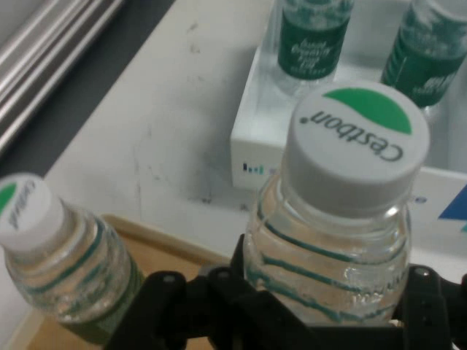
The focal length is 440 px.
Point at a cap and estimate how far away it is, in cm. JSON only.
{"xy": [31, 211], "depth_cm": 19.4}
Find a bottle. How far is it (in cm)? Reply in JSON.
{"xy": [70, 266], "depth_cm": 21.8}
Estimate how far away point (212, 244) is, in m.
0.39
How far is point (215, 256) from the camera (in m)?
0.37
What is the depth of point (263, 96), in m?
0.47
